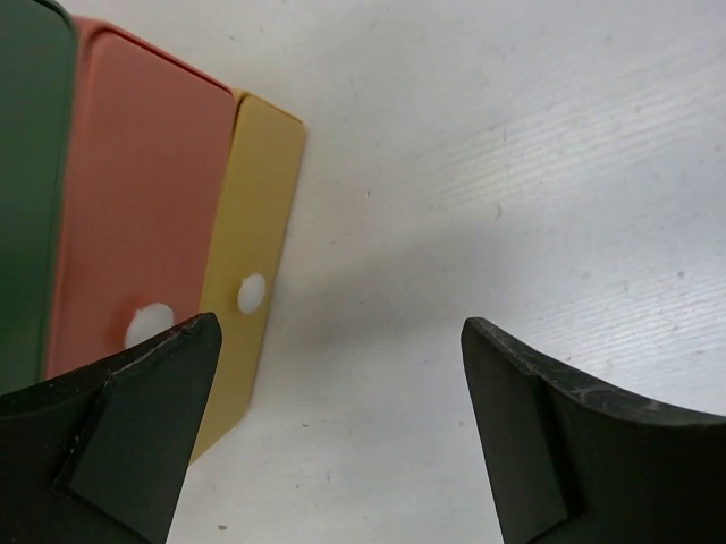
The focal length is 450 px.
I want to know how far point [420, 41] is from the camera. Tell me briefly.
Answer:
That's 23 cm.
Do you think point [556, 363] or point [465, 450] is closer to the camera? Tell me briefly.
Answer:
Looks like point [556, 363].
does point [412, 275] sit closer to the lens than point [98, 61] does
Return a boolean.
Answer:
False
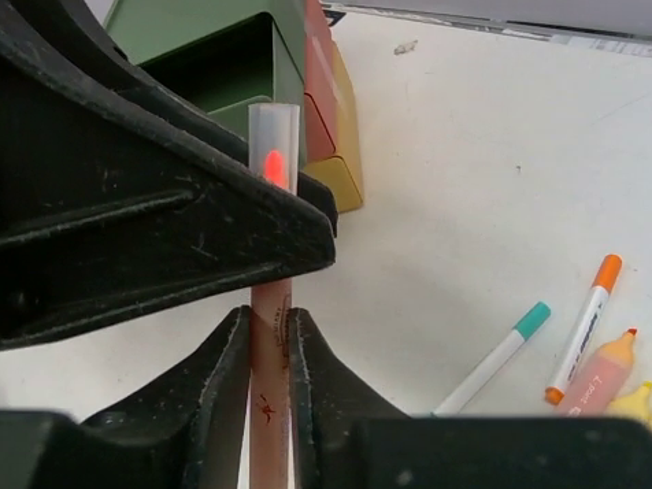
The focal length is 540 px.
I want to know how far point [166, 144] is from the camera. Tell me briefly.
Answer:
That's 12 cm.
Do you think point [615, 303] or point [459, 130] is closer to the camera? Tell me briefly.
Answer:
Looks like point [615, 303].
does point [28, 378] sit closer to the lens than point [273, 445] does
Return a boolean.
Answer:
False
